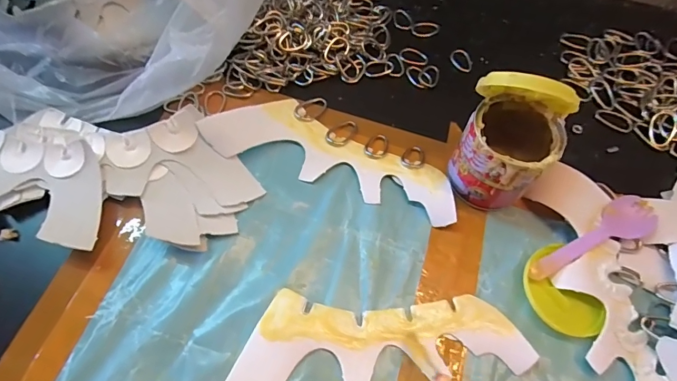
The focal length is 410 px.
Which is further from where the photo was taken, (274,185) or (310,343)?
(274,185)

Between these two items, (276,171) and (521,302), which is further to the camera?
(276,171)

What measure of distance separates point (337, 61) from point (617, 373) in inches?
13.16

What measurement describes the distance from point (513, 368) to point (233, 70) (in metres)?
0.336

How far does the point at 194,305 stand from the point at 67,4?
0.328 m

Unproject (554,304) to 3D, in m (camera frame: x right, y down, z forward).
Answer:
(0.155, 0.082, 0.293)

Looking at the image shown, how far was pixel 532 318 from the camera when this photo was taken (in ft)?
0.962

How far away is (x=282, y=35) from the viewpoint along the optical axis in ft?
1.260

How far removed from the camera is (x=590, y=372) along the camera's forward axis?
0.277 m

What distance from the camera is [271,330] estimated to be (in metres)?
0.282

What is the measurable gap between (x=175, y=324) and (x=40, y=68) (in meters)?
0.264

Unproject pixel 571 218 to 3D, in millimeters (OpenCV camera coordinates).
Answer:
(180, 22, 314)

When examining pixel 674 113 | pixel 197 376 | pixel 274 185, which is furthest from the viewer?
pixel 674 113

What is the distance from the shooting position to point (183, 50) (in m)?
0.340

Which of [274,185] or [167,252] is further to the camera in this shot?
[274,185]

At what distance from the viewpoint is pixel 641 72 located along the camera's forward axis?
402 mm

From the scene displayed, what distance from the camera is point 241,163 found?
1.104 feet

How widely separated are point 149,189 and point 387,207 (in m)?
0.189

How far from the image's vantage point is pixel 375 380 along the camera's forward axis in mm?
273

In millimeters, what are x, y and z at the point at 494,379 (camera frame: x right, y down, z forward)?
(105, 128, 275)

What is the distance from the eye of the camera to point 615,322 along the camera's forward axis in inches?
11.21

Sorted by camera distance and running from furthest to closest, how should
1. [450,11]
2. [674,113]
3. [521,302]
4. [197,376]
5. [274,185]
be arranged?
[450,11] → [674,113] → [274,185] → [521,302] → [197,376]

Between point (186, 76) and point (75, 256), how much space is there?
166mm
